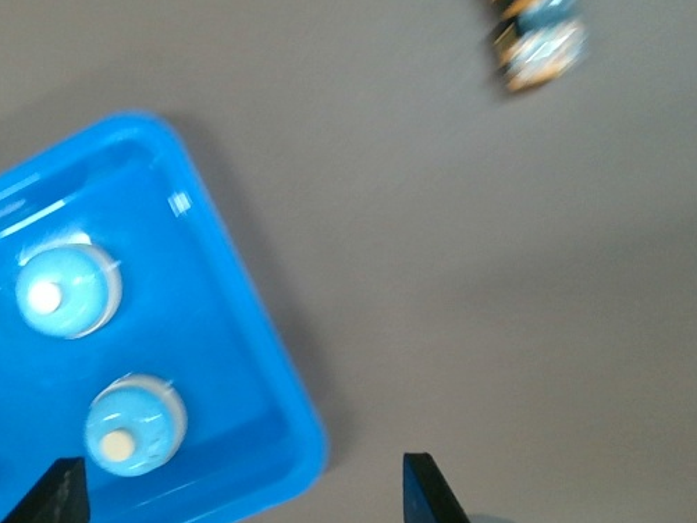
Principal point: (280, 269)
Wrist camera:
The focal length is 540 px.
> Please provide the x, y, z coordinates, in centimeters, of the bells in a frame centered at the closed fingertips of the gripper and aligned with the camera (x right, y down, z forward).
[-11.8, -4.6, 16.4]
